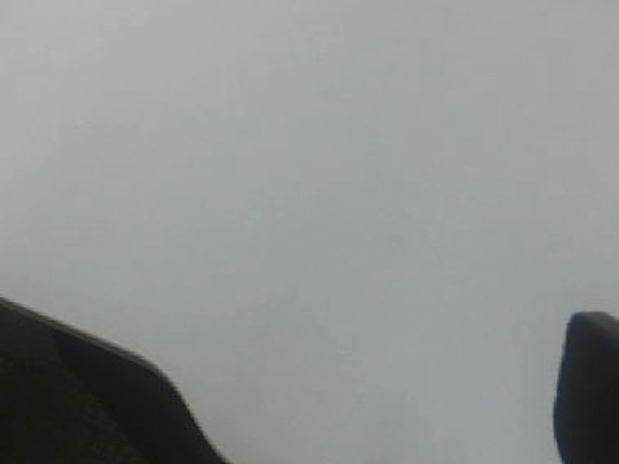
> From the camera's viewpoint, is point x=196, y=224 closer in than point x=12, y=397?
Yes.
> Could you check which is nearer to the camera, point x=141, y=425 or point x=554, y=26?
point x=141, y=425
> Looking at this photo, what's the depth of point x=249, y=392 (m)? Digits only.
0.342
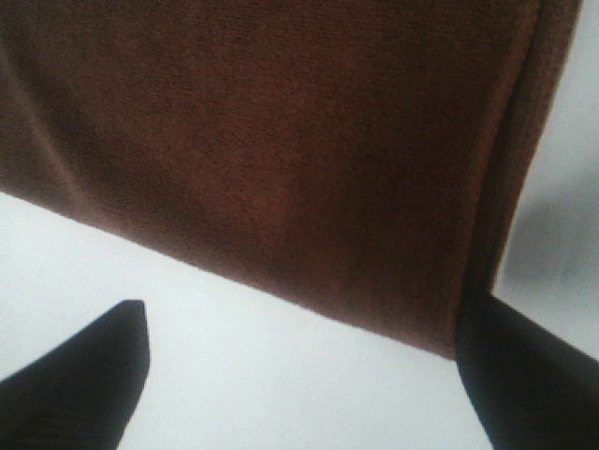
> From the camera's viewpoint, is point x=420, y=433 closer in than point x=401, y=270?
No.
> Looking at this photo, what's the depth of point x=306, y=262 (m)? Digits only.
0.147
